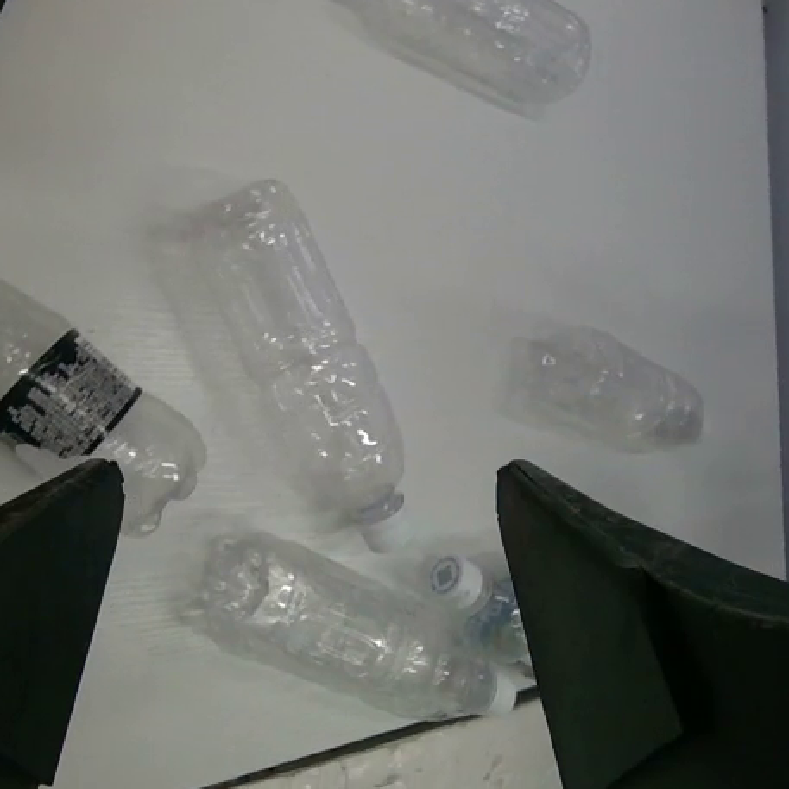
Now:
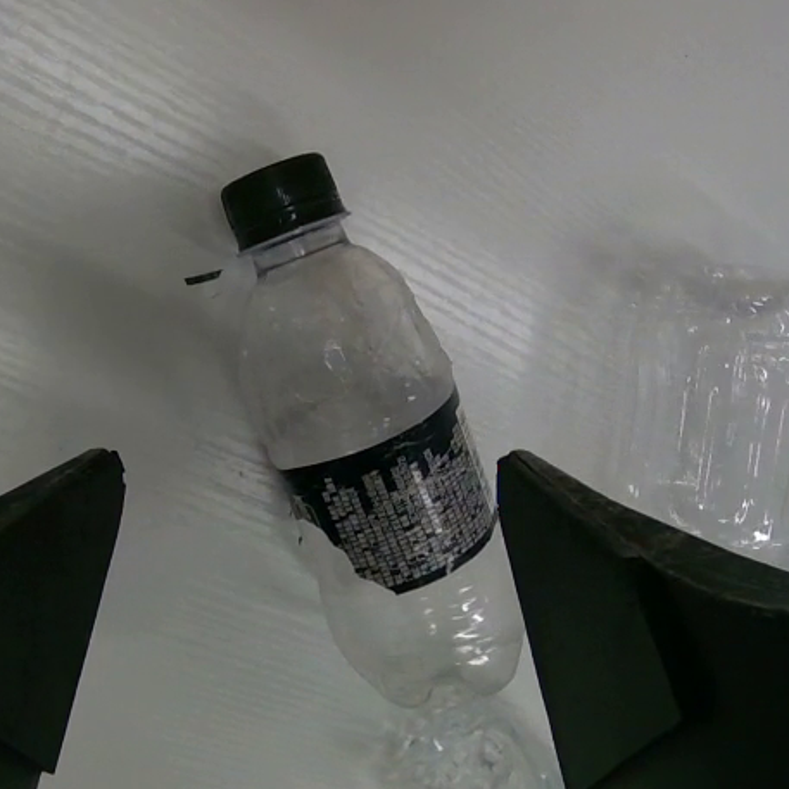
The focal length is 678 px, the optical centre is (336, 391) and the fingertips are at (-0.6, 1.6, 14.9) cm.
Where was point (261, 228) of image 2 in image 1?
out of view
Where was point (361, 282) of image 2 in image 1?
out of view
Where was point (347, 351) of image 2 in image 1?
out of view
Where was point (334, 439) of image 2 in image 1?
[1, 386]
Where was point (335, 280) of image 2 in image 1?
out of view
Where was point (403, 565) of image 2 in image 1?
[82, 436]
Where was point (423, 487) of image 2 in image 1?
[69, 385]
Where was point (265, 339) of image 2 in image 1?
out of view
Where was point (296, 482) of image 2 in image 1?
out of view
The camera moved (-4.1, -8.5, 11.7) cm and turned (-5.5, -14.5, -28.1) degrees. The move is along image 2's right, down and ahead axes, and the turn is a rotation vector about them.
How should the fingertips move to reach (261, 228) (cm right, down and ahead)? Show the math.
In image 1: out of view, so can't triangulate
Estimated depth ~ 16.8 cm
Right of the camera = (x - centre x) * depth / focal length = (261 - 336) * 16.8 / 678 = -1.9 cm
Down from the camera = (y - centre y) * depth / focal length = (228 - 391) * 16.8 / 678 = -4.0 cm
Offset = (right, down, depth) - fingertips = (-1.9, -4.0, 16.8) - (-0.6, 1.6, 14.9) = (-1.3, -5.6, 1.9) cm
If I closed now, would that point be between the fingertips? no
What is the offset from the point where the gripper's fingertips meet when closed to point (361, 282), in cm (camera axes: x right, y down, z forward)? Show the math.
In image 1: out of view, so can't triangulate
Estimated depth ~ 17.1 cm
Right of the camera = (x - centre x) * depth / focal length = (361 - 336) * 17.1 / 678 = 0.6 cm
Down from the camera = (y - centre y) * depth / focal length = (282 - 391) * 17.1 / 678 = -2.7 cm
Offset = (right, down, depth) - fingertips = (0.6, -2.7, 17.1) - (-0.6, 1.6, 14.9) = (1.2, -4.3, 2.2) cm
If I closed now, would that point be between the fingertips? no
